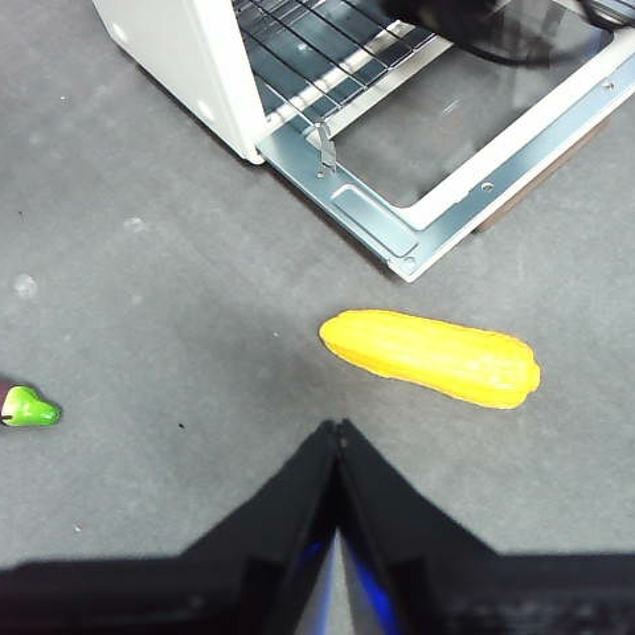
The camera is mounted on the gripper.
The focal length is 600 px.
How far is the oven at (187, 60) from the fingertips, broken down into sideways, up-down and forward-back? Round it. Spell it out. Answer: left ten centimetres; up nine centimetres; forward thirty-three centimetres
